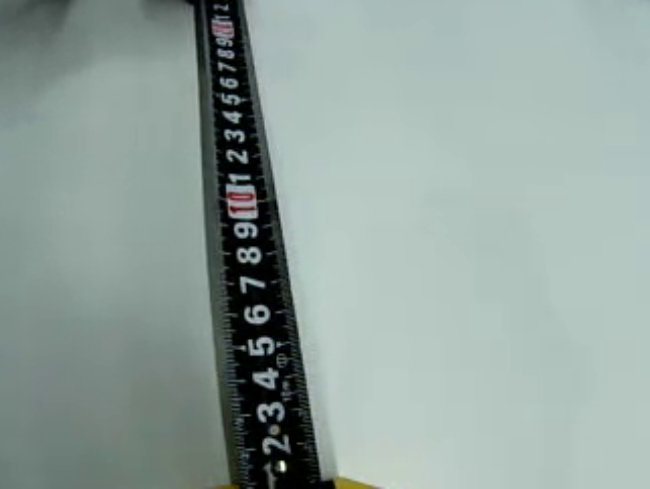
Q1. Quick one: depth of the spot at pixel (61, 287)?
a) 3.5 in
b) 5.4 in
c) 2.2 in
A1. b) 5.4 in

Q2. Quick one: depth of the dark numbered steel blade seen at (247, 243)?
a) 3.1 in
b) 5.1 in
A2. b) 5.1 in

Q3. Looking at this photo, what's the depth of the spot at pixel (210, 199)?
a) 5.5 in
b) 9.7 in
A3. a) 5.5 in

